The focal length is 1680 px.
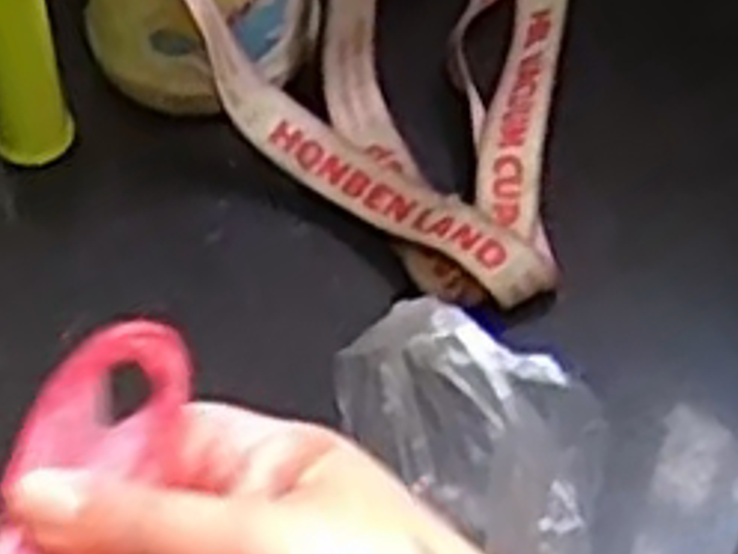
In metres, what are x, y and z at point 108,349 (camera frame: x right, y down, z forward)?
(-0.058, 0.016, 0.373)

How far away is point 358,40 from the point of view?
0.659 metres

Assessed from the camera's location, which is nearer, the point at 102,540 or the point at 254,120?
the point at 102,540

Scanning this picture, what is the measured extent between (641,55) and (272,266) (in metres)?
0.285

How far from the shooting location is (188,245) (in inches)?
25.84

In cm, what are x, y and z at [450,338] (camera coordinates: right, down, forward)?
(1.9, 1.4, 39.8)

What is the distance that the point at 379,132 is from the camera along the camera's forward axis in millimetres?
663

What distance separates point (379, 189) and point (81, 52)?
13.4cm

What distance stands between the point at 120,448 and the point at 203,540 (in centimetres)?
4.2

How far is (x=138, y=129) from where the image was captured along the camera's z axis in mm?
656

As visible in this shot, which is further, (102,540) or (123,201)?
(123,201)

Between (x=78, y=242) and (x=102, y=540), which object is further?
(x=78, y=242)

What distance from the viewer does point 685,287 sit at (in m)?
0.835

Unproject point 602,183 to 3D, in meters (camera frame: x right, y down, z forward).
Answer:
(0.118, -0.048, 0.854)

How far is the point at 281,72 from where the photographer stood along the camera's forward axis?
0.659 metres

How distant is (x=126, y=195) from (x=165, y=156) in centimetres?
2.2

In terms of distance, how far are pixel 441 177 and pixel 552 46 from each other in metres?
0.081

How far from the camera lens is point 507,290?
1.963 feet

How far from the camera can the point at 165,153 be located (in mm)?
656

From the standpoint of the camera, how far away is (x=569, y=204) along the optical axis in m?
0.861

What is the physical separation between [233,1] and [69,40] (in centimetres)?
8.1
